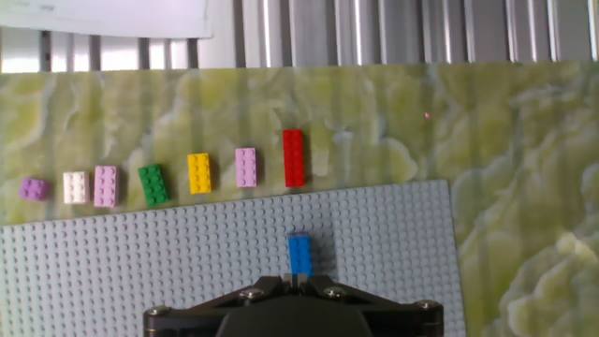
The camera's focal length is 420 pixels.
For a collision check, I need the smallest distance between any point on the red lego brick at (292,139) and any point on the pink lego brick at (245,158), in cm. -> 2 centimetres
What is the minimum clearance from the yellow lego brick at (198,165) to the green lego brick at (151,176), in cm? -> 2 centimetres
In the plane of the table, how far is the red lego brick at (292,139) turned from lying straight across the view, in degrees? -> 90 degrees
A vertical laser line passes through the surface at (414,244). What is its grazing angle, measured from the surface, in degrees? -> 90 degrees
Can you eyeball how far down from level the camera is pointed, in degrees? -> 87 degrees
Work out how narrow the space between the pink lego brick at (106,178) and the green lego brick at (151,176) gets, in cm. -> 2 centimetres
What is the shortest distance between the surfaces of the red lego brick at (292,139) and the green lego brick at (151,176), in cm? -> 9 centimetres
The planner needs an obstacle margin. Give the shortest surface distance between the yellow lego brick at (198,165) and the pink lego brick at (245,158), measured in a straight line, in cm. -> 2 centimetres
